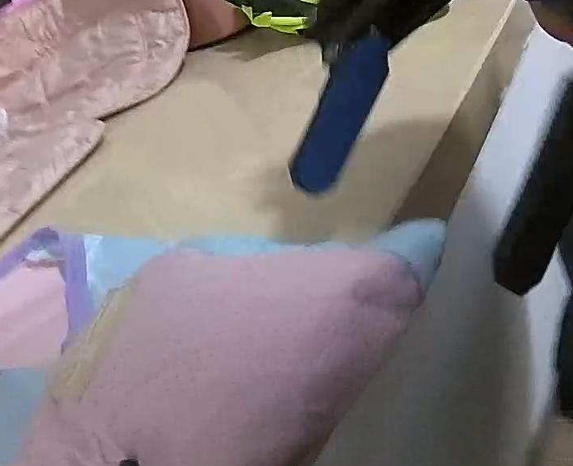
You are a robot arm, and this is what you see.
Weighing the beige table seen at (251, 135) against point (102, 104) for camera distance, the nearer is the beige table seen at (251, 135).
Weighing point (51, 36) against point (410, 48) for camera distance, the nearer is point (410, 48).
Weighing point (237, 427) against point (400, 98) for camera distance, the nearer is point (237, 427).
